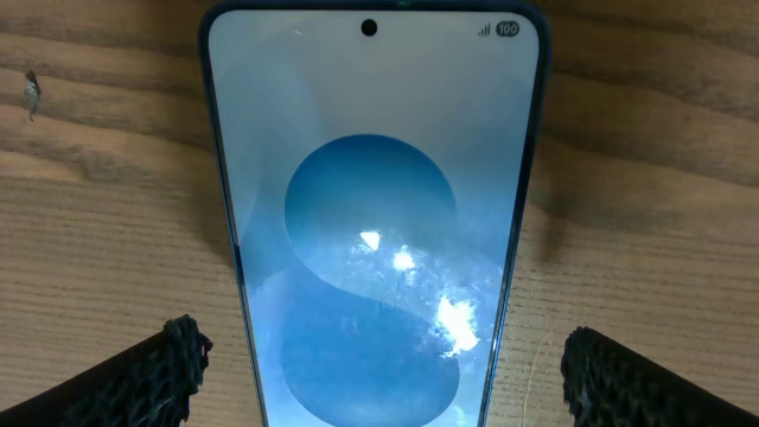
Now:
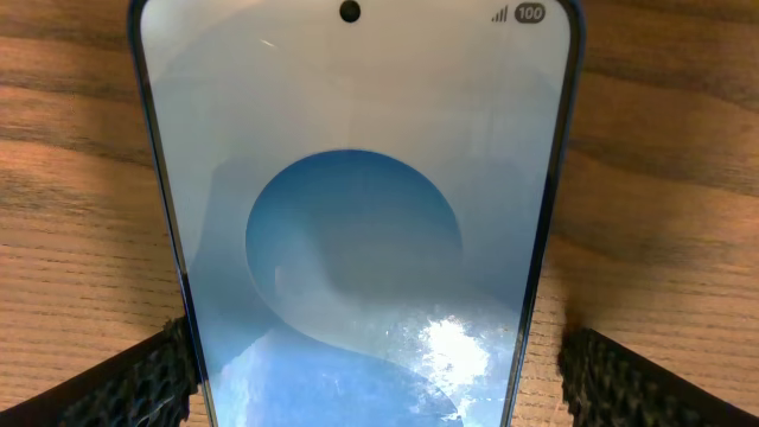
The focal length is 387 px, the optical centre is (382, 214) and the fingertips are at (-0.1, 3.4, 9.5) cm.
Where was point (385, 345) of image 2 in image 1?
[394, 293]
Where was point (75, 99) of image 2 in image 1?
[151, 94]
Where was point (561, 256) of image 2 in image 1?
[539, 222]
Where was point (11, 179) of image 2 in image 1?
[98, 159]
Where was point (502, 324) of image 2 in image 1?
[488, 277]
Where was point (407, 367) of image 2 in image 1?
[413, 312]
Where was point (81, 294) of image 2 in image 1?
[148, 252]
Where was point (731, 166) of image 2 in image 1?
[677, 149]
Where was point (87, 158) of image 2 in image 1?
[158, 142]
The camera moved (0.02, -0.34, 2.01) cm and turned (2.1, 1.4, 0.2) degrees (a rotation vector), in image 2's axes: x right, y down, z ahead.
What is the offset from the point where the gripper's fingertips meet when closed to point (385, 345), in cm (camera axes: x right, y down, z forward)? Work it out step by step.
Same point in image 1: (394, 293)
Lens distortion: small
Corrected for the turn = (394, 293) rotated by (-2.1, -1.4, -0.2) degrees = (385, 308)
Disparity in y = 308 − 345 = -37 px
Pixels from centre = 308 − 214 = 94 px
Depth = (focal length × move down − pixels from centre × move ahead) ÷ disparity = (387 × (-0.34) − 94 × 2.01) ÷ (-37) = (-131.58 − 188.94) ÷ (-37) = -320.52 ÷ (-37) = 8.7 cm
Right of the camera = (x − centre x) × depth ÷ focal length = (385 − 382) × 8.7 ÷ 387 = 0.1 cm
Down from the camera = (y − centre y) × depth ÷ focal length = (345 − 214) × 8.7 ÷ 387 = 2.9 cm
From the fingertips = (right, down, depth) − fingertips = (0.1, 2.9, 8.7) − (-0.1, 3.4, 9.5) = (0.2, -0.5, -0.8) cm
Would the fingertips close on that exact spot? yes
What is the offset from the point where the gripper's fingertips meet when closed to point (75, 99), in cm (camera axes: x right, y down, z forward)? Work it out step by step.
Same point in image 1: (151, 94)
Lens distortion: small
Corrected for the turn = (151, 94) rotated by (-2.1, -1.4, -0.2) degrees = (140, 109)
Disparity in x = 140 − 75 = 65 px
Pixels from centre = 140 − 382 = -242 px
Depth = (focal length × move right − pixels from centre × move ahead) ÷ disparity = (387 × 0.02 − (-242) × 2.01) ÷ 65 = (7.74 − (-486.42)) ÷ 65 = 494.16 ÷ 65 = 7.6 cm
Right of the camera = (x − centre x) × depth ÷ focal length = (75 − 382) × 7.6 ÷ 387 = -6.0 cm
Down from the camera = (y − centre y) × depth ÷ focal length = (99 − 214) × 7.6 ÷ 387 = -2.3 cm
From the fingertips = (right, down, depth) − fingertips = (-6.0, -2.3, 7.6) − (-0.1, 3.4, 9.5) = (-5.9, -5.7, -1.9) cm
Would the fingertips close on that exact spot? no
